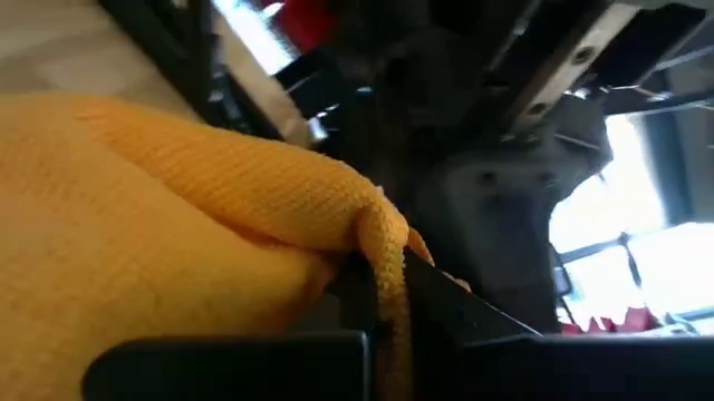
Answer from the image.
Which is the far one, the surface at (86, 183) or the surface at (679, 128)? Use a full sentence.
=> Between the surface at (86, 183) and the surface at (679, 128), the one lying at greater depth is the surface at (679, 128).
Which is the far one, the surface at (667, 192) or the surface at (428, 127)? Use a full sentence.
=> Between the surface at (667, 192) and the surface at (428, 127), the one lying at greater depth is the surface at (667, 192).
Which is the far one, the surface at (653, 18) or the surface at (635, 154)? Use a full sentence.
=> Between the surface at (653, 18) and the surface at (635, 154), the one lying at greater depth is the surface at (635, 154).
How far back from the lens is the surface at (527, 59) in cm? Use a full sentence.
=> The range from the camera to the surface at (527, 59) is 11.5 centimetres.
